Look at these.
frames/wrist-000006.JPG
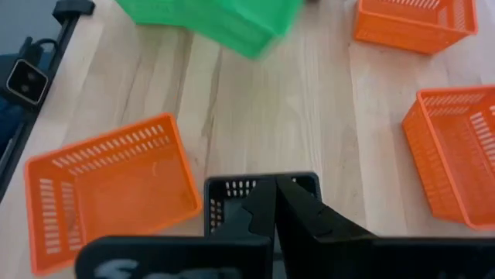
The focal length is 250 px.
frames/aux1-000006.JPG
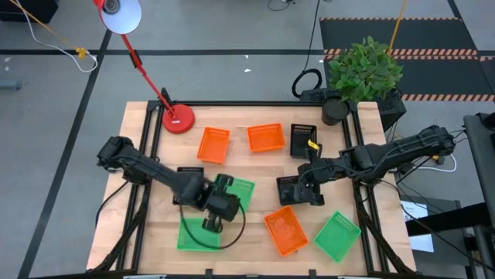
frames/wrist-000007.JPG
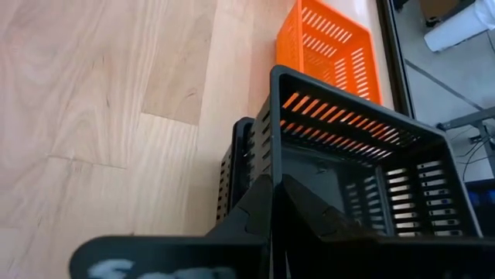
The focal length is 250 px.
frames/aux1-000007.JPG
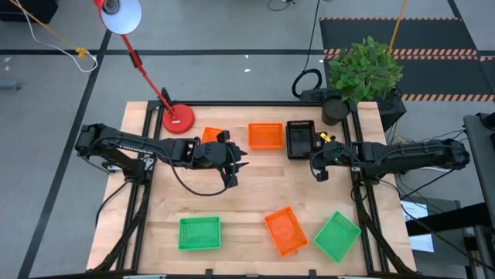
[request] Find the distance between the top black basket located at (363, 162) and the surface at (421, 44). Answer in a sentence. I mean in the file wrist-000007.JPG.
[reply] Taking depth into account, the top black basket located at (363, 162) and the surface at (421, 44) are 3.209m apart.
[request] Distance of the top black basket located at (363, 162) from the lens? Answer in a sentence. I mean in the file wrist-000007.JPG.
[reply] Along the camera's viewing axis, the top black basket located at (363, 162) is 0.207m out.
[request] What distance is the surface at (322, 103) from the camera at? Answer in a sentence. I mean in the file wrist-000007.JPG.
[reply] From the look of it, the surface at (322, 103) is 0.144m from the camera.
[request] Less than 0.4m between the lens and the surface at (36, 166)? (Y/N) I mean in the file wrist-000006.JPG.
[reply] Y
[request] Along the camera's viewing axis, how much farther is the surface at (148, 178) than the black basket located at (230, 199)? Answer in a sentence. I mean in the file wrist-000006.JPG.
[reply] Taking the black basket located at (230, 199) as the reference, the surface at (148, 178) is farther away by 0.043m.
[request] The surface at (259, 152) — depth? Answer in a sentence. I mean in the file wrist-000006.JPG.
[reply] The surface at (259, 152) appears at a camera distance of 0.309m.
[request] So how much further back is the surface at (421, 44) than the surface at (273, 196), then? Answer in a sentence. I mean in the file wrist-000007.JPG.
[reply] The surface at (421, 44) sits deeper in the scene than the surface at (273, 196), by 2.589m.
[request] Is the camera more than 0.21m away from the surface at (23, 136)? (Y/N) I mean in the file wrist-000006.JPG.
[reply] Y
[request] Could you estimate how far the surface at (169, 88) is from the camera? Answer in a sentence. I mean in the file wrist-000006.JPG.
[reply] Measured from the camera, the surface at (169, 88) is 0.342m away.
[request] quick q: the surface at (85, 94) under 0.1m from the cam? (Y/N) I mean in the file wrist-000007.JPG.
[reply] N
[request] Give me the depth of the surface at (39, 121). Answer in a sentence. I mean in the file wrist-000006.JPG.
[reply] Measured from the camera, the surface at (39, 121) is 0.323m away.
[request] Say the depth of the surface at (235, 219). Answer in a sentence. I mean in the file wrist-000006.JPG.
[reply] The surface at (235, 219) sits 0.066m from the camera.
